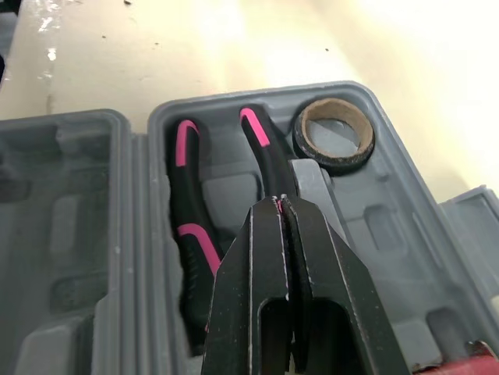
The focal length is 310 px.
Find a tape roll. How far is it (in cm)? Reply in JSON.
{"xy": [331, 108], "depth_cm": 15.8}
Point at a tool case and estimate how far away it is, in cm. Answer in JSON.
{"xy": [90, 269], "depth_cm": 12.3}
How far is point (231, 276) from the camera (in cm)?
6.2
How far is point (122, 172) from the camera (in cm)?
13.2
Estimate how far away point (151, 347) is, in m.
0.100
